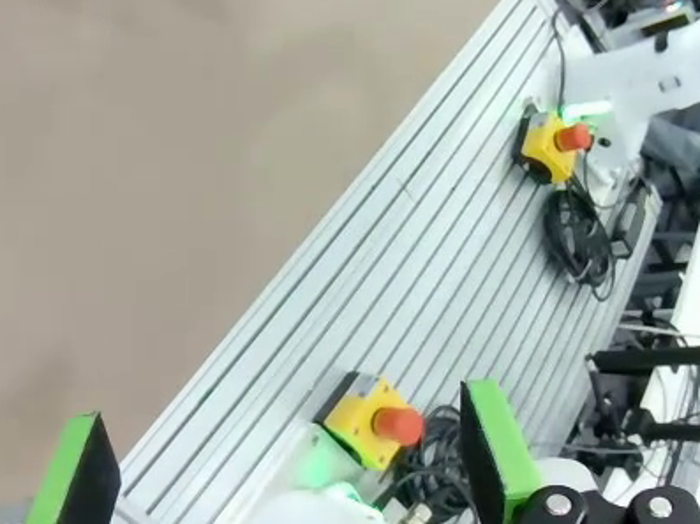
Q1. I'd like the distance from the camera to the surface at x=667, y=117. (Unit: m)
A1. 2.508 m

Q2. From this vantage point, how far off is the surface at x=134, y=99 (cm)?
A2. 42.5 cm

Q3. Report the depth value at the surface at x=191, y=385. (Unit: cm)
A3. 59.3 cm

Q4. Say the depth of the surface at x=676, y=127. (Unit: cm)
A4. 237.2 cm

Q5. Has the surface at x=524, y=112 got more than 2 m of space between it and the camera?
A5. No

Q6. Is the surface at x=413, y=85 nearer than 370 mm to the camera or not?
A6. No

